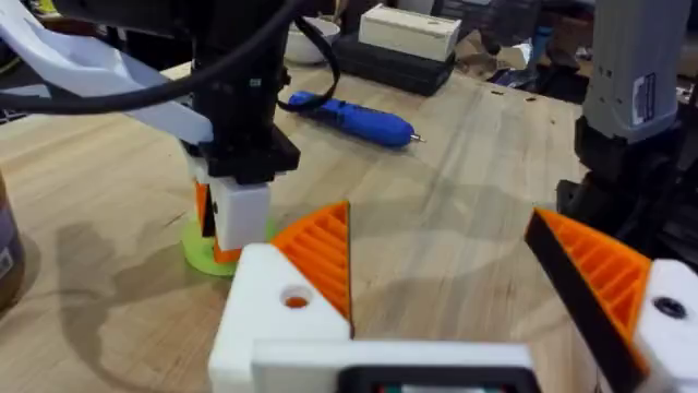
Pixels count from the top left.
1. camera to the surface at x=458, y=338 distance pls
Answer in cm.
Approximately 34.0 cm
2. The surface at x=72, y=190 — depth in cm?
Approximately 43.6 cm
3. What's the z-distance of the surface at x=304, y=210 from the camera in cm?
Approximately 45.4 cm
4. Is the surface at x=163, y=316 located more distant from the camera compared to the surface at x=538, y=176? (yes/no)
No
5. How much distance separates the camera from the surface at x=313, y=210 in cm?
Approximately 45.5 cm
